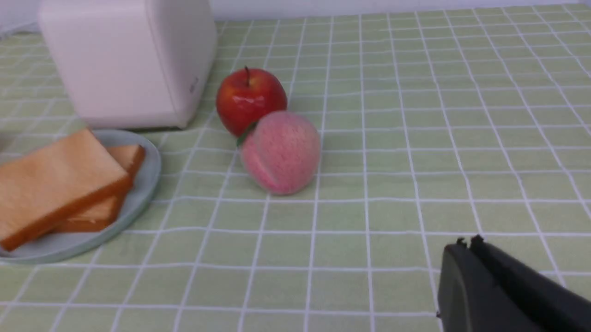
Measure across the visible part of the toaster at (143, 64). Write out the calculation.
True span ≈ 18.6 cm
Opposite edges: (55, 64), (212, 64)
Span in pixels = 212 − 55 = 157 px
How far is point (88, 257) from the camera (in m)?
0.372
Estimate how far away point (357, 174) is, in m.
0.422
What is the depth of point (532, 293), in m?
0.087
